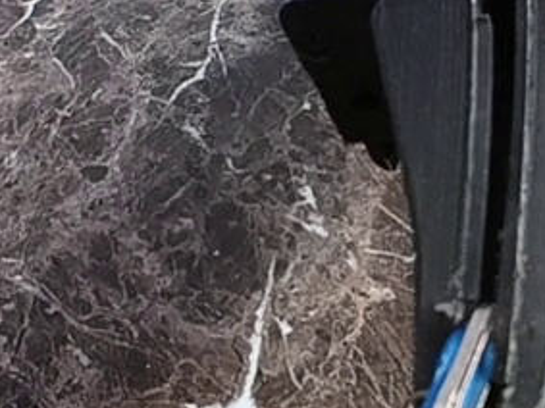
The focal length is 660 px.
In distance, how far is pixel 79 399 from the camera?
11.69 inches

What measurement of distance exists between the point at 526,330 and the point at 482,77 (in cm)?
3.8

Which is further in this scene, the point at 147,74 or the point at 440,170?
the point at 147,74

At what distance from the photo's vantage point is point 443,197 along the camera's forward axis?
0.090 metres

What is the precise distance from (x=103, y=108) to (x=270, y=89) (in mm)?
129

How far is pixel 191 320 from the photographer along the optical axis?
34.1 centimetres

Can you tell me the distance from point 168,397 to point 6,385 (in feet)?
0.259

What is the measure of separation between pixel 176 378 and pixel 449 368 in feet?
0.837

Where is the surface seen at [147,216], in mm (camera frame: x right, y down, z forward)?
(-74, 7, 385)

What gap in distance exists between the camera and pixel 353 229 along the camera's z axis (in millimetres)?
409

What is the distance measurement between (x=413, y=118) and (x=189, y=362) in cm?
25.1

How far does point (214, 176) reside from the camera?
42.0 cm

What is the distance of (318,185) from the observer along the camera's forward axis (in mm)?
432

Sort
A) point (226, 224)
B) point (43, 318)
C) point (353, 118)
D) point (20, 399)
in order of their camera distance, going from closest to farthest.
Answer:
point (353, 118) < point (20, 399) < point (43, 318) < point (226, 224)

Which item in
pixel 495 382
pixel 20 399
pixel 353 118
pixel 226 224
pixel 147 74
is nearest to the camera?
pixel 495 382

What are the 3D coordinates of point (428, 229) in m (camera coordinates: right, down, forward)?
(0.022, 0.004, 0.090)

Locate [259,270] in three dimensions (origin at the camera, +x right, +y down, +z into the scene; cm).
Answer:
(-0.8, 3.7, 37.2)

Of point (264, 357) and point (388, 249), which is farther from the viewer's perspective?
point (388, 249)

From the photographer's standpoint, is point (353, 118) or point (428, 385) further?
point (353, 118)

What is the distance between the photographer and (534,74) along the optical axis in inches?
3.48

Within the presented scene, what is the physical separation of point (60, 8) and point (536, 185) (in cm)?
51.9

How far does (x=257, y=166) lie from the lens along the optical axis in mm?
433

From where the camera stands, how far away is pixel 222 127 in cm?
45.4
